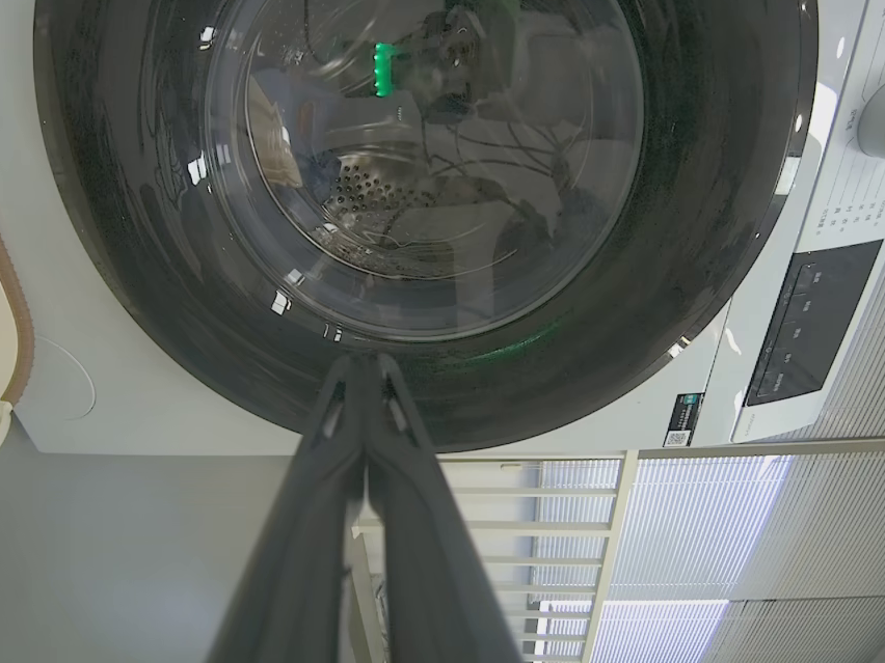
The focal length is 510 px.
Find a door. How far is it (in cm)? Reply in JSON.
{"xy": [130, 176], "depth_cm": 33.0}
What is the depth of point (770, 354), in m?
0.393
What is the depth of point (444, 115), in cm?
34.9
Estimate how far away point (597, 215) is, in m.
0.343
